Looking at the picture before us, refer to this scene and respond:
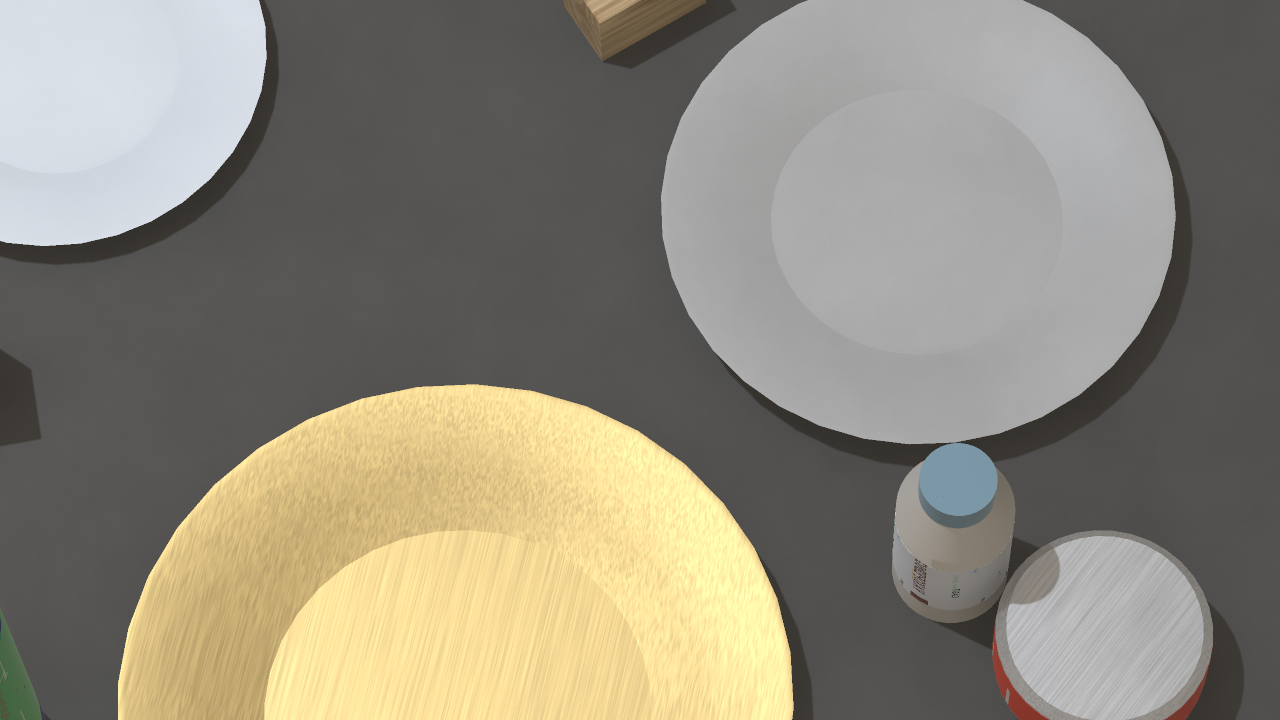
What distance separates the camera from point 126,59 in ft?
6.714

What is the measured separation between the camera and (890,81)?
2032mm

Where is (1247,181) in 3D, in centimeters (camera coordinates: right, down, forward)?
(25.1, -7.4, 201.6)

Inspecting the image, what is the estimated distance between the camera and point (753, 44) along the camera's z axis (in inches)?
79.82

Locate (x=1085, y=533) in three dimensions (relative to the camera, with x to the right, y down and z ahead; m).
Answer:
(0.175, 0.068, 1.922)

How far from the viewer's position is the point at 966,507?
1.860m

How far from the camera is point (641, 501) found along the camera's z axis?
1950 millimetres

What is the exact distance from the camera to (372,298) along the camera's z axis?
2.005 meters

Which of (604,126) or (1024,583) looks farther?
(604,126)

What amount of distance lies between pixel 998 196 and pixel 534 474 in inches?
8.96

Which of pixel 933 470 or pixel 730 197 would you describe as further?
pixel 730 197

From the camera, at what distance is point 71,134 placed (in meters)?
2.033

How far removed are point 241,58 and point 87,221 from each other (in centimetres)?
9.6

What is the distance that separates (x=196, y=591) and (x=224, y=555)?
19mm

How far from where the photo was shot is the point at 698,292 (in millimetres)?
1984

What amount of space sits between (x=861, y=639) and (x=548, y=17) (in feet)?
1.006
